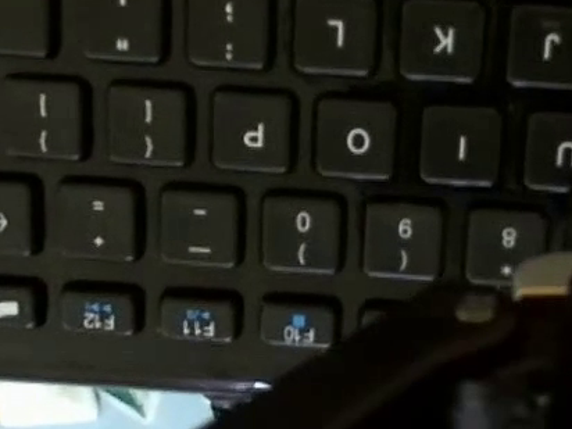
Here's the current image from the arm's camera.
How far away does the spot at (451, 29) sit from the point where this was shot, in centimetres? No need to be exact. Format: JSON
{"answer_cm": 17}
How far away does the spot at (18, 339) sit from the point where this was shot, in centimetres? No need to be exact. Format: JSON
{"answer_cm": 21}
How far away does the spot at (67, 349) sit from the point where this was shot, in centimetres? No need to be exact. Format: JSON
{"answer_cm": 21}
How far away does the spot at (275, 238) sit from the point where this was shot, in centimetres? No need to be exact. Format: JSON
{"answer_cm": 19}
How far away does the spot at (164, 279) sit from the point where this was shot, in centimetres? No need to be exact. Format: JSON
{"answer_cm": 20}
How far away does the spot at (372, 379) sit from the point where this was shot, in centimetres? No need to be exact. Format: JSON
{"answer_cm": 11}
